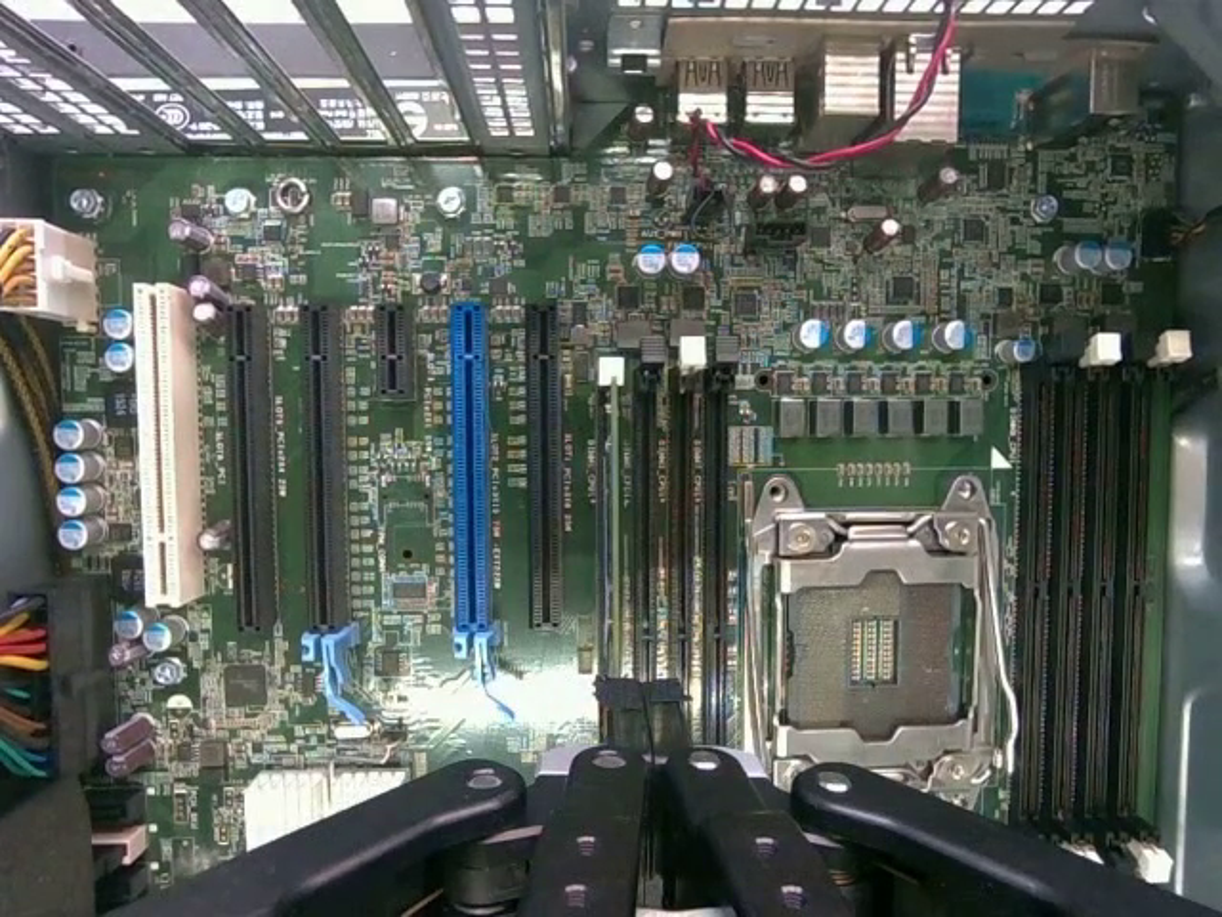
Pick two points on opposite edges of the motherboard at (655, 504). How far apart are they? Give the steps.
Real size ~ 31.1 cm
Edge pixels: (99, 521), (1164, 490)
Size in the image = sqrt((1164 - 99)**2 + (521 - 490)**2) = 1065 px
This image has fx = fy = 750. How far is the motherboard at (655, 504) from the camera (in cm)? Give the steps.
Distance from the camera = focal length * real size / size in the image = 750 * 31.1 / 1065 = 21.9 cm
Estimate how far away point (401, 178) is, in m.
0.209
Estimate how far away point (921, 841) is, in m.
0.089
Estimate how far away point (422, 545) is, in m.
0.215
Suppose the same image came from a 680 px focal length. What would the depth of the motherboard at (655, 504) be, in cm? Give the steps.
Distance from the camera = focal length * real size / size in the image = 680 * 31.1 / 1065 = 19.9 cm
